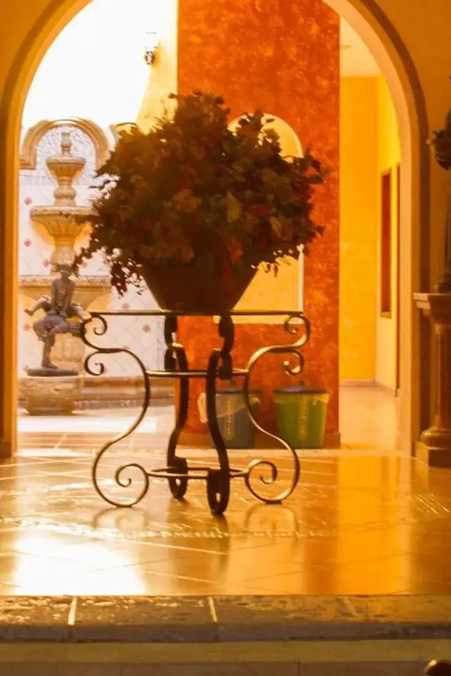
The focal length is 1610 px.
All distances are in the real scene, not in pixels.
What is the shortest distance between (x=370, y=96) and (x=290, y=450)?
12.5 m

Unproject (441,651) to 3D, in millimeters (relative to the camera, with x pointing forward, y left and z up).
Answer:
(4336, -570, -821)

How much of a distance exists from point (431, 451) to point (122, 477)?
5.71 feet

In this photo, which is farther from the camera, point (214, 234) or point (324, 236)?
point (324, 236)

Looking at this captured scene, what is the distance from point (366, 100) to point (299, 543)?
1415 cm

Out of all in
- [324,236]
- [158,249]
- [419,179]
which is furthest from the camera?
[324,236]

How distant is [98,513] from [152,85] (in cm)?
1043

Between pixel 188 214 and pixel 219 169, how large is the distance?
0.77ft

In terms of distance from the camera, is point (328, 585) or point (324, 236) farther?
point (324, 236)

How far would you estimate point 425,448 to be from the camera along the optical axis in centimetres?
857

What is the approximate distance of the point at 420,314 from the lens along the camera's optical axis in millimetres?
9051

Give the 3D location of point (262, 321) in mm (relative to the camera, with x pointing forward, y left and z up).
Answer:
(12640, -289, 134)

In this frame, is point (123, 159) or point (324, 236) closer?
point (123, 159)

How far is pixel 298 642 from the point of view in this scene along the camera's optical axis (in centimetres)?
433

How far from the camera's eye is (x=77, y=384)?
1457 centimetres

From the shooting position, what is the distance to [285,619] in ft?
14.3

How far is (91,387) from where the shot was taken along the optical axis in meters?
15.3

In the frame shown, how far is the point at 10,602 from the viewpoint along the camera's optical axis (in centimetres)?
448

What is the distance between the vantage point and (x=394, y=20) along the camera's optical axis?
8984 mm

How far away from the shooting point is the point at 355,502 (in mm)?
6933

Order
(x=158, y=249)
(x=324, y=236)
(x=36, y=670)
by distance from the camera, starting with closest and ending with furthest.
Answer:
1. (x=36, y=670)
2. (x=158, y=249)
3. (x=324, y=236)

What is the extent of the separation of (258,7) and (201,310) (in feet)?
21.8

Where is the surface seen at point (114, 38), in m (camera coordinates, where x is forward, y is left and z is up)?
(16.75, 1.17, 3.16)
